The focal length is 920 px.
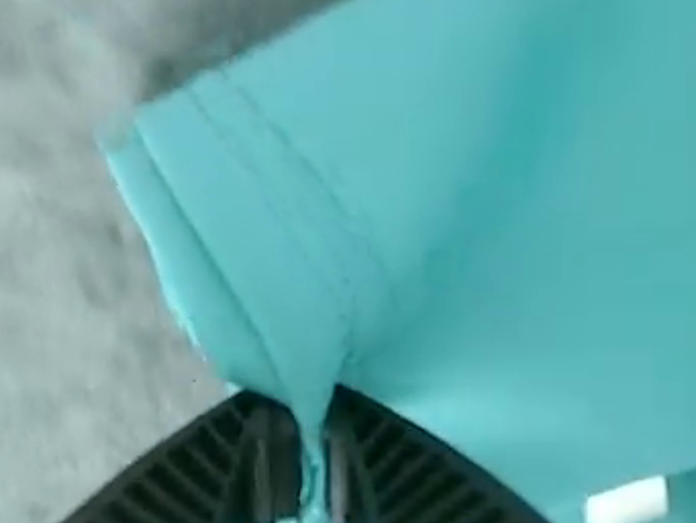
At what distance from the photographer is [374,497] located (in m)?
0.107

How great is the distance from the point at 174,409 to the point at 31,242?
1.96 inches

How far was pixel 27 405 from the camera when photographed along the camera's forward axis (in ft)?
0.712

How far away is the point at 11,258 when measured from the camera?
0.206 m

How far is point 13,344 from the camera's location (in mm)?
212

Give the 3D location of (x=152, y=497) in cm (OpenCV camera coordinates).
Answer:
(-2.2, 2.6, 10.3)

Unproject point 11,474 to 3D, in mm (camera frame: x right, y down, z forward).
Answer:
(-81, 51, 223)

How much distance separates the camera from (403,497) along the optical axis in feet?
0.348

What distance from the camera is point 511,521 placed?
0.324ft

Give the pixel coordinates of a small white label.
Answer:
(629, 507)

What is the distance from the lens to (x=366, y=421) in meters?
0.122

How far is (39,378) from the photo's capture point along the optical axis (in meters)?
0.215

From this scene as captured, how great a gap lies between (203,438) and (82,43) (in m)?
0.108
